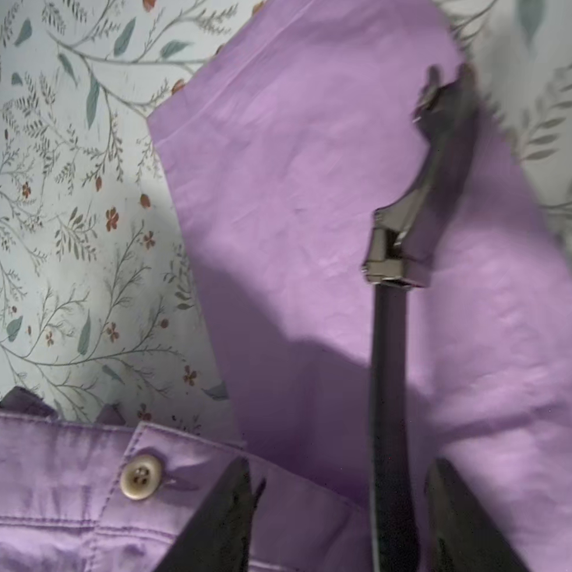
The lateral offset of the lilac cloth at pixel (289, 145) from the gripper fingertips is 0.03 meters left.
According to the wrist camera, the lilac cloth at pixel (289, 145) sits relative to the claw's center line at 0.04 meters up.
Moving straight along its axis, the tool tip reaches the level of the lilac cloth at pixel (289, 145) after 0.15 meters.
